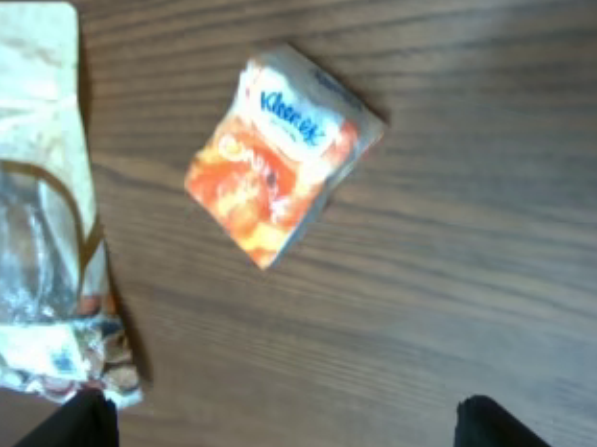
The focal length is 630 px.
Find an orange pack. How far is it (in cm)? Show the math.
Position in the image: (292, 139)
Edge pixels: (227, 115), (326, 196)
Apparent size = √((326 − 227)² + (196 − 115)²) = 128 px
Actual size ≈ 4.9 cm
Distance from the camera = focal length × actual size / apparent size = 630 × 4.9 / 128 = 24.1 cm
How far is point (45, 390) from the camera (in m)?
0.36
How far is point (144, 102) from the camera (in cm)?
28.7
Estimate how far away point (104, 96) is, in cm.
29.7
